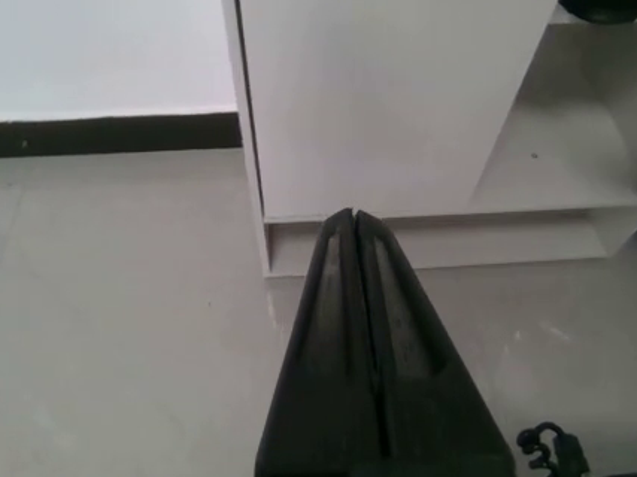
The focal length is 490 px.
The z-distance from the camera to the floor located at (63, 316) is 60 cm.
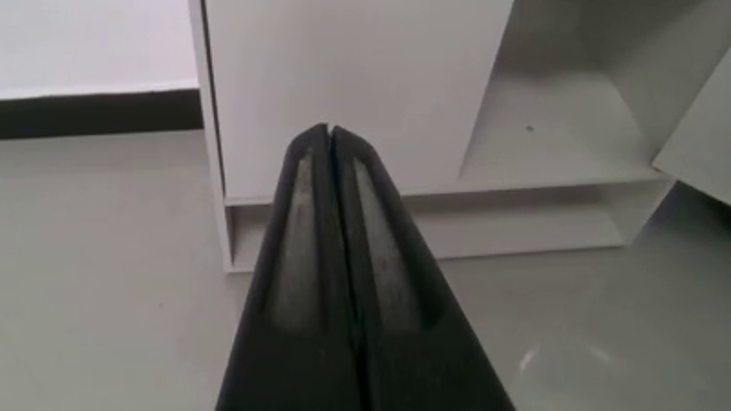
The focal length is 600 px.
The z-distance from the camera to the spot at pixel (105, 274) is 65 cm.
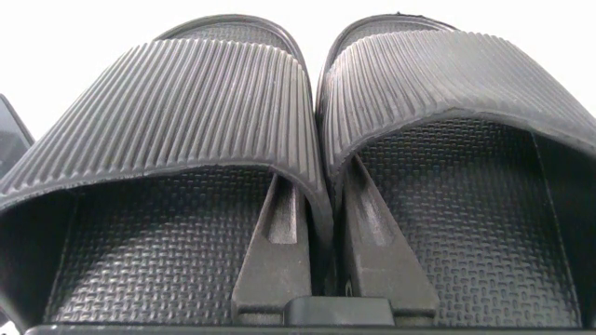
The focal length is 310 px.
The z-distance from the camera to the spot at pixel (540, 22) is 36 cm.
